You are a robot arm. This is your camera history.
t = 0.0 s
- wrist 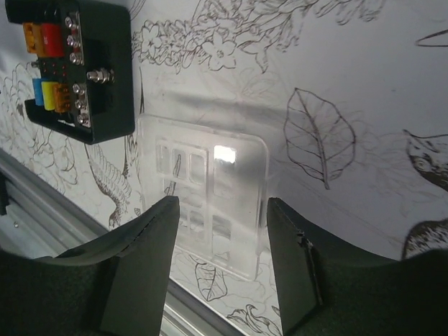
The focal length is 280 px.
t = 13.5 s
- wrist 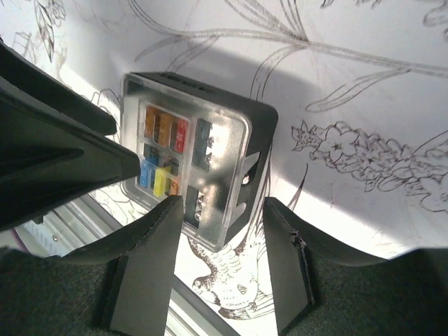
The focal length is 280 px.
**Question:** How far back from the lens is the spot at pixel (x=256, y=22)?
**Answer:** It's about 5.9 in away.

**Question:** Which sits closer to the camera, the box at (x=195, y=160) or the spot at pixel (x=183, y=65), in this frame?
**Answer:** That's the box at (x=195, y=160).

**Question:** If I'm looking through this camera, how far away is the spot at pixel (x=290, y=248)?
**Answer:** Estimated at 3.4 in.

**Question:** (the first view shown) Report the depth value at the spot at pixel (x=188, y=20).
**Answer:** It's about 6.1 in away.

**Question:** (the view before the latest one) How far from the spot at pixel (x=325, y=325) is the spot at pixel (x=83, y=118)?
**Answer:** Looks like 7.1 in.

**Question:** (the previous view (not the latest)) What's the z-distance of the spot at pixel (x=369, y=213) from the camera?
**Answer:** I'd estimate 5.2 in.

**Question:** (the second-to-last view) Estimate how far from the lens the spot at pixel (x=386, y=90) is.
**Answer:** 4.5 in or so.

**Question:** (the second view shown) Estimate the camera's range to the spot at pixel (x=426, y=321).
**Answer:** Roughly 1.3 in from the viewpoint.

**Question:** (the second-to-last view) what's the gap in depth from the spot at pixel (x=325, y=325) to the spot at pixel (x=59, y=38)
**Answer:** It's 4.4 in deeper.

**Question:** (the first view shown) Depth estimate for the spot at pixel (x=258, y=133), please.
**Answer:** Its depth is about 6.0 in.

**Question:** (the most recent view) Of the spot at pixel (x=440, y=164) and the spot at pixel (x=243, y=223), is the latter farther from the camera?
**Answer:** yes

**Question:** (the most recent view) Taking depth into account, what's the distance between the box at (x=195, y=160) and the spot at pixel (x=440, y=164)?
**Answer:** I'd say 4.5 in.

